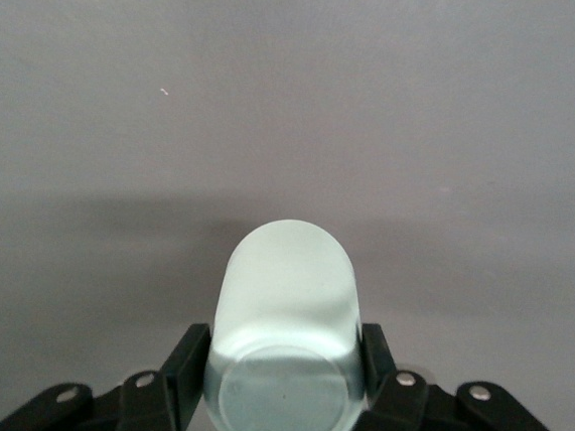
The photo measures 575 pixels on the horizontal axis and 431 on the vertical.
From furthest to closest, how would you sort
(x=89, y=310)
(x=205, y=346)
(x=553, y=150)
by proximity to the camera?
1. (x=89, y=310)
2. (x=553, y=150)
3. (x=205, y=346)

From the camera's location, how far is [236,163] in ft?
0.96

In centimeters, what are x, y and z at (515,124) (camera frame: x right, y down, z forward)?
(17.2, -6.9, 28.5)

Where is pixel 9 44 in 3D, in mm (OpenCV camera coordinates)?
(-189, -116, 269)

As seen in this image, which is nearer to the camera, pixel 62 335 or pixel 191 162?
pixel 191 162

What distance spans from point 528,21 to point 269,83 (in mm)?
187

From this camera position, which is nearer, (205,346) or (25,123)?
(205,346)

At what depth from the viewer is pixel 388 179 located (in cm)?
29.8

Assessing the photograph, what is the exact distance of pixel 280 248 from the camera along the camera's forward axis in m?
0.17

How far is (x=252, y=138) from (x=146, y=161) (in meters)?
0.08

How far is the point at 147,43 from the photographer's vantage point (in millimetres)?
268

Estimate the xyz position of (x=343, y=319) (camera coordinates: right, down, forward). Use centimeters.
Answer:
(1.9, 3.5, 13.2)

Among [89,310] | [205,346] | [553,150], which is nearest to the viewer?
[205,346]

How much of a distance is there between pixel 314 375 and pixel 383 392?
2.3 centimetres

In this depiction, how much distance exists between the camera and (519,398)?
0.36 m

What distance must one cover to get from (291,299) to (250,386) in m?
0.03

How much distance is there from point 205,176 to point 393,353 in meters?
0.23

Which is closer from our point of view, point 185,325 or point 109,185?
point 109,185

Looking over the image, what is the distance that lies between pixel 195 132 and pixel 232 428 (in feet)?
0.69

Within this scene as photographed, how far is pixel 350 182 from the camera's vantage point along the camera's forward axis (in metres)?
0.30

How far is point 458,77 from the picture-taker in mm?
275

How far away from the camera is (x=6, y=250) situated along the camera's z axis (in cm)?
31.6

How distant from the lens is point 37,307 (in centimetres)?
33.2
